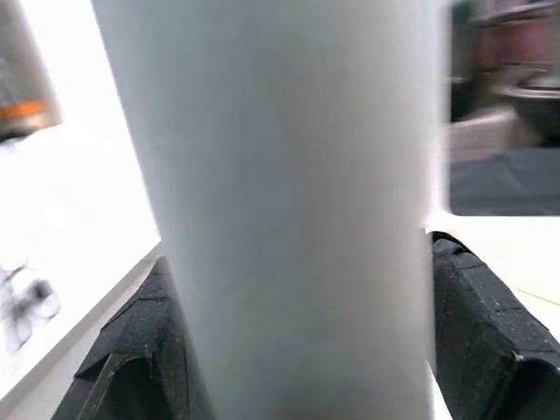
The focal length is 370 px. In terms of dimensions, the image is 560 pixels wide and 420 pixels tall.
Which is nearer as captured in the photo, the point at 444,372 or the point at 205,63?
the point at 205,63

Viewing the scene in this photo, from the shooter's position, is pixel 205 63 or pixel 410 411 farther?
pixel 410 411

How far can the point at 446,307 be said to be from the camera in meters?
0.071

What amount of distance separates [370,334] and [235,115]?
0.120 feet

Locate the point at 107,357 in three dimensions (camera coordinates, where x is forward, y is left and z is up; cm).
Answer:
(5.9, 2.8, -2.4)

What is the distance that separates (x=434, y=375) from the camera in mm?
71

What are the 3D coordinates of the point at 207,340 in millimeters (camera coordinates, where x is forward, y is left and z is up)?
(62, 12, -22)

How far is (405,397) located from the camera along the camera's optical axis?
60 millimetres

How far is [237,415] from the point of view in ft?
0.210

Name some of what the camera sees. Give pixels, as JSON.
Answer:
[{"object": "white tube", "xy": [295, 213]}]

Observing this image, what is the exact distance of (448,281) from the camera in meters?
0.071

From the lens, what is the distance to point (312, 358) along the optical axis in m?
0.057

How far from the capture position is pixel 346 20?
0.127 feet

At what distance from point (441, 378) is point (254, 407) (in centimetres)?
3.9

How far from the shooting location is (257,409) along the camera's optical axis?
0.062 metres

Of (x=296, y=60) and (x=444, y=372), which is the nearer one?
(x=296, y=60)
